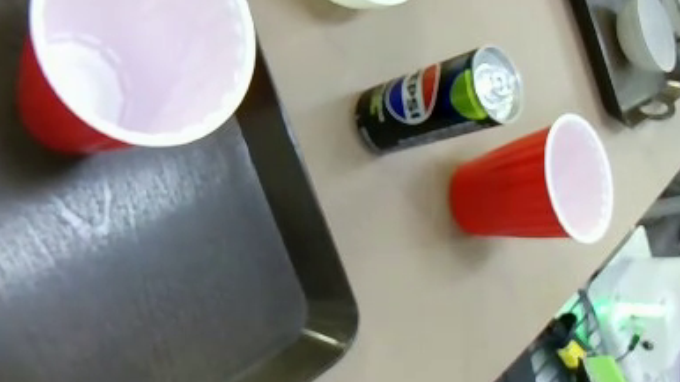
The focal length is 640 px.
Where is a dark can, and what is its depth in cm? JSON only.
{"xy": [471, 90], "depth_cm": 38.9}
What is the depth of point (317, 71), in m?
0.466
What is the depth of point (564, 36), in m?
0.715
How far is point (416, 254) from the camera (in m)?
0.491
